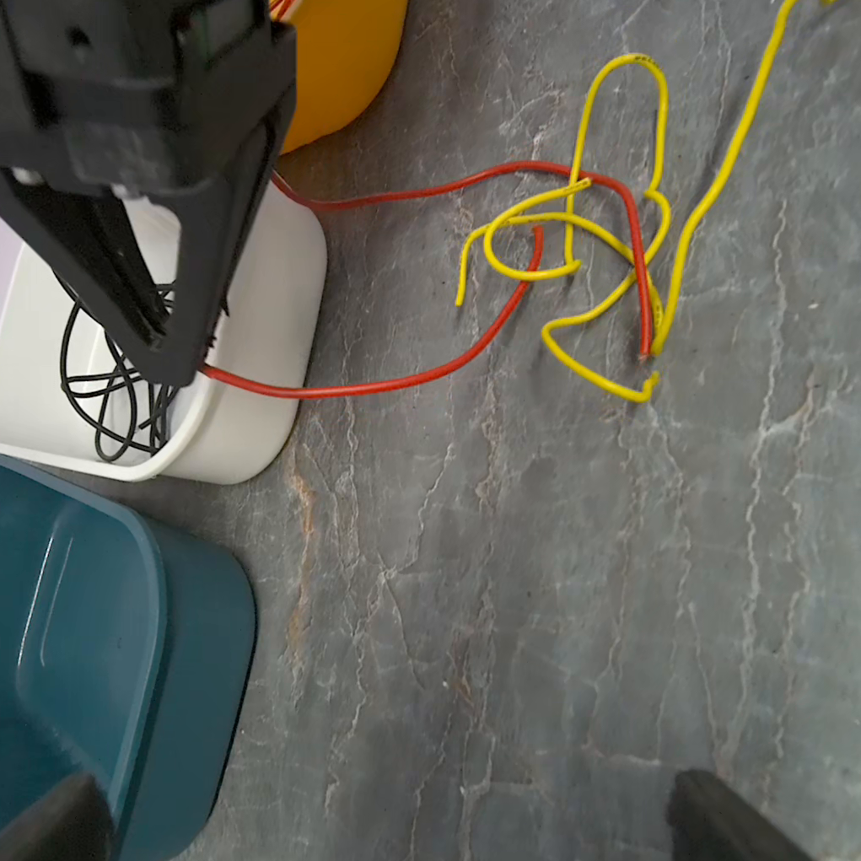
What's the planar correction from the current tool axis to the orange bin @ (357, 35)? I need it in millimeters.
Left by 5 mm and up by 144 mm.
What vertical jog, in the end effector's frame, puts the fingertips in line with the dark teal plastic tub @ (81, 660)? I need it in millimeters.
Down by 165 mm.
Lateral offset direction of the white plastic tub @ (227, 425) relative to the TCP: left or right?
Left.
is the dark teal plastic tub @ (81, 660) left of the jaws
Yes.
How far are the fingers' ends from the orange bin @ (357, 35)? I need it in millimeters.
299 mm.
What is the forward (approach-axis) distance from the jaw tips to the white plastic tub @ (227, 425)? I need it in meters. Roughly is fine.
0.17 m.
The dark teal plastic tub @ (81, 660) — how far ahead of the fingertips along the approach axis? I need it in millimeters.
216 mm.
